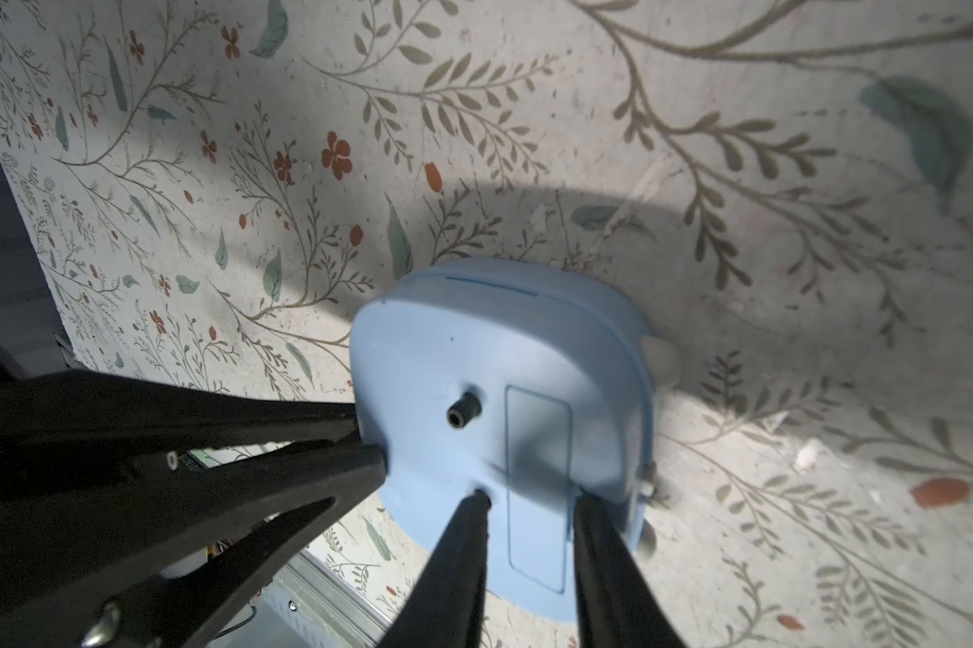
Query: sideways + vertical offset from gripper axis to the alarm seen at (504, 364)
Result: Move 0.7cm to the left and 3.3cm up.
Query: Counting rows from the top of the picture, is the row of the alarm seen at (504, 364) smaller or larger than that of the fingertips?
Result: The row number is smaller for the alarm seen at (504, 364).
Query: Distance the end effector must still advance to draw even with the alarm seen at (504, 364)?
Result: About 1.3cm.
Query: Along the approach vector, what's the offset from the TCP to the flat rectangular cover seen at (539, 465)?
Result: About 0.7cm along the axis.
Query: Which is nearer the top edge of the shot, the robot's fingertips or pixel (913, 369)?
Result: Pixel (913, 369) is closer to the top edge than the robot's fingertips.
